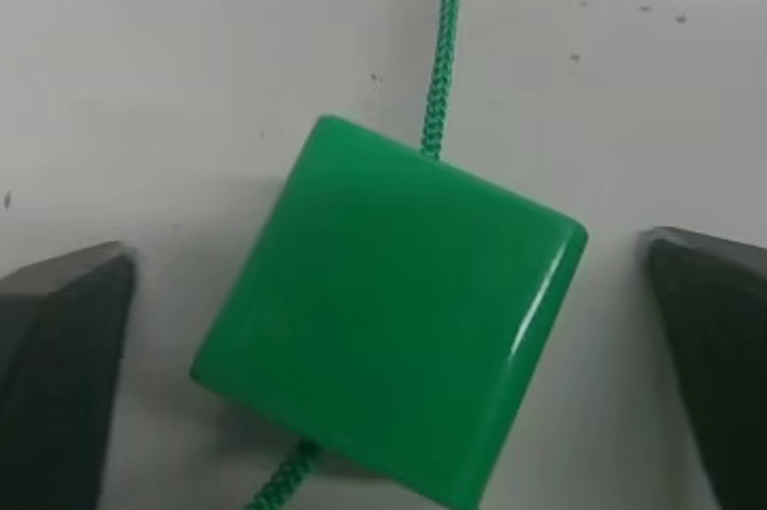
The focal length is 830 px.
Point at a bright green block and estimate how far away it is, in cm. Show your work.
Location: (385, 322)
Edge pixels: (330, 447), (462, 173)
Apparent size = sqrt((462 - 330)^2 + (447 - 173)^2) = 304 px
Physical size ≈ 2.9 cm
Distance = focal length * physical size / apparent size = 830 * 2.9 / 304 = 7.9 cm
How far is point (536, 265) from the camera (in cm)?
8.0
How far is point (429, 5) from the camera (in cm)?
10.8
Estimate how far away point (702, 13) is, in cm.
10.7
